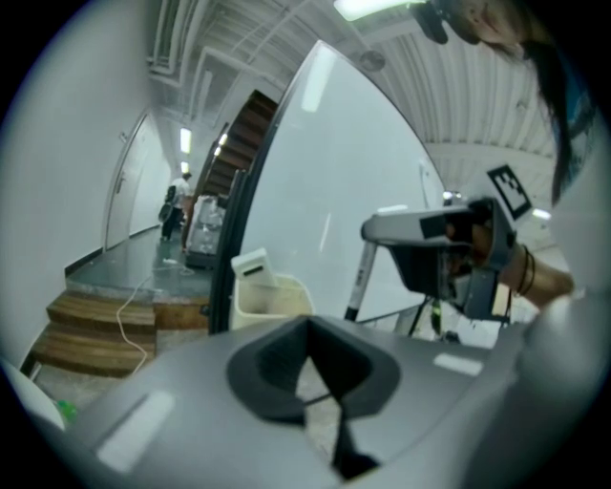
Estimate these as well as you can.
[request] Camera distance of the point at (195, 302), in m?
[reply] The camera is 1.083 m from the point at (195, 302).
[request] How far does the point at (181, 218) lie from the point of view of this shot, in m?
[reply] Approximately 3.230 m.
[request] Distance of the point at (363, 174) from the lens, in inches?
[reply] It's about 14.0 in away.
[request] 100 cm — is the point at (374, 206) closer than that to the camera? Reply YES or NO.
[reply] YES
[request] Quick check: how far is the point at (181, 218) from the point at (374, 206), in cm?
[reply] About 465.3 cm apart.
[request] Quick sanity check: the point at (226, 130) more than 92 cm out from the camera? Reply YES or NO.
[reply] YES
